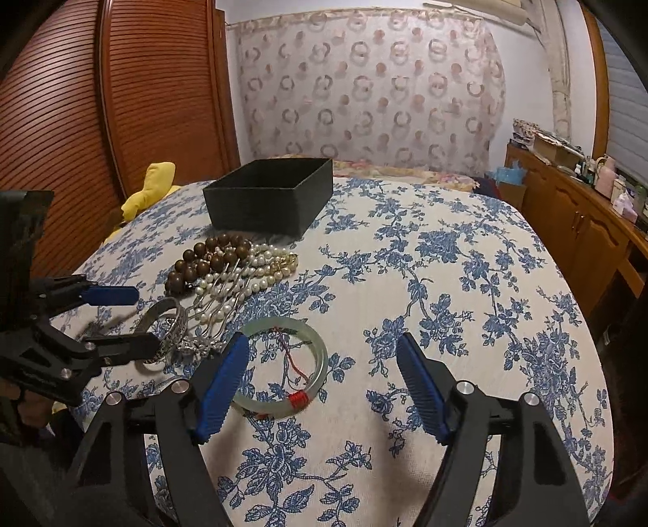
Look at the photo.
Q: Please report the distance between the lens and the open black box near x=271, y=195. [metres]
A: Close to 0.243 m.
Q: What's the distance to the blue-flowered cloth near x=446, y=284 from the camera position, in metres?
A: Somewhere near 0.199 m.
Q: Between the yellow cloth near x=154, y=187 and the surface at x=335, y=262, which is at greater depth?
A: the yellow cloth near x=154, y=187
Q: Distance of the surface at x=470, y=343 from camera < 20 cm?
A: Yes
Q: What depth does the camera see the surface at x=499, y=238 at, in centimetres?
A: About 25.0 cm.
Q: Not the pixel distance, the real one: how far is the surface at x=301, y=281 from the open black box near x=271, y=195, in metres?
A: Approximately 0.097 m.
